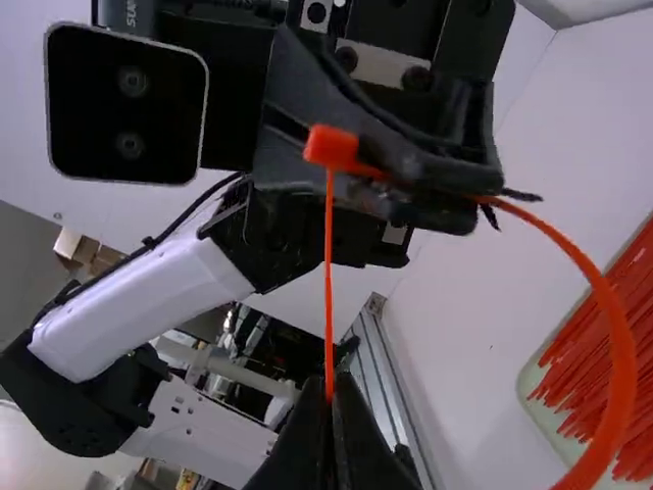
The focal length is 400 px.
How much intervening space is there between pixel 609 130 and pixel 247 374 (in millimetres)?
1151

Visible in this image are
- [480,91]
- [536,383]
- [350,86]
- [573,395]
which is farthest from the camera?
[536,383]

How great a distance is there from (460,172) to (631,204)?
493mm

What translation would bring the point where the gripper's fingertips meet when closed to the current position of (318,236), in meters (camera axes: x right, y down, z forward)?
(-0.004, -0.040, 0.064)

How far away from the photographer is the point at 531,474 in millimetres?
410

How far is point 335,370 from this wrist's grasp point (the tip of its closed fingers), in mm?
816

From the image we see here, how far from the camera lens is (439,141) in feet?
0.238

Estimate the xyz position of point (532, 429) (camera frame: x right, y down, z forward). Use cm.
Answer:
(22.2, 19.5, 43.0)

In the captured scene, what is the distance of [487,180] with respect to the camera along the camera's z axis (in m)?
0.063

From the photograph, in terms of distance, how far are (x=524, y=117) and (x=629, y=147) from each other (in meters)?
0.259

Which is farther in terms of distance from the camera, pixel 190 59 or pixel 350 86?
pixel 190 59

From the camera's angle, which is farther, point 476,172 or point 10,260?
point 10,260

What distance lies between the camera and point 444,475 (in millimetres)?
514

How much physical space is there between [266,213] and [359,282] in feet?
2.482

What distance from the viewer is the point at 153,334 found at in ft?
0.956

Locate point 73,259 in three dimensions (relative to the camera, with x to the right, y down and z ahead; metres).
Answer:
(-1.781, 0.070, 2.784)

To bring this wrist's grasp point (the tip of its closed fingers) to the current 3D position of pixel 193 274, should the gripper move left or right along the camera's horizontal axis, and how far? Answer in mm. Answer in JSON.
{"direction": "left", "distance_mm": 87}

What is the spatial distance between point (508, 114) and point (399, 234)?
0.725m

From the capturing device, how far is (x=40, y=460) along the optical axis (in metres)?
2.174

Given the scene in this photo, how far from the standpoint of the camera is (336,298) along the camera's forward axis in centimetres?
89.7

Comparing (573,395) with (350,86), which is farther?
(573,395)

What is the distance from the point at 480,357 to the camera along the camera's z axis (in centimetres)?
55.1

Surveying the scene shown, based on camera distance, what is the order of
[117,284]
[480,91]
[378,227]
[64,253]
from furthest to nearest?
[64,253] > [117,284] > [378,227] > [480,91]

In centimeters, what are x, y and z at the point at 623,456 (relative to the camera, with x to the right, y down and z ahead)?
(25.3, 17.7, 33.9)

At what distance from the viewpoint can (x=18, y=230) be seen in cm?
270.8

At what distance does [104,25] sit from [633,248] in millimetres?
483

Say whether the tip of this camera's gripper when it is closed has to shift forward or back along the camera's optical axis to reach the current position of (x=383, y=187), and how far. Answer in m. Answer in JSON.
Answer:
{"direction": "back", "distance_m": 0.028}
